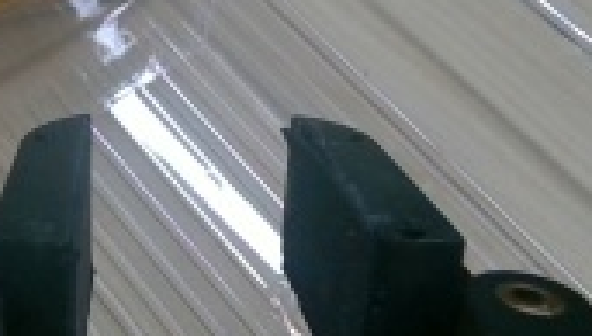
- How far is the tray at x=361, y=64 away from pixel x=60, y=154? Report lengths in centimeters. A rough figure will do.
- 21 centimeters.
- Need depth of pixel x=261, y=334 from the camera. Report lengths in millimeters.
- 236 millimeters.
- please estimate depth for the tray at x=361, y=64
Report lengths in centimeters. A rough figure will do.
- 29 centimeters.
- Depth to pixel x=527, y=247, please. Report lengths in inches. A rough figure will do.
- 11 inches.
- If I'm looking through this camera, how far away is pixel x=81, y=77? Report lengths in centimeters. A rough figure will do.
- 26 centimeters.
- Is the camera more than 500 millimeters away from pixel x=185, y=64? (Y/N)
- N.
